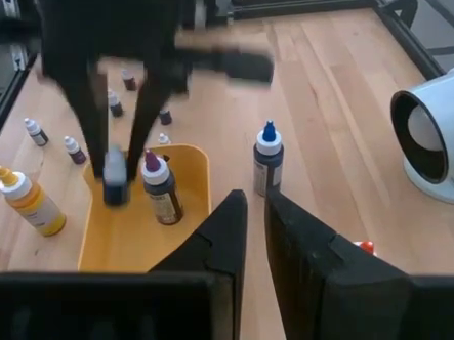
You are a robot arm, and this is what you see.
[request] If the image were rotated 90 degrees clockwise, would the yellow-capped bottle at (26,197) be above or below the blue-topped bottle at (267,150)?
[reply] Above
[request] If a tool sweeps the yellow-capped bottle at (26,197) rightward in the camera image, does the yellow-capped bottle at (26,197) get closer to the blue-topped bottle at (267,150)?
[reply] Yes
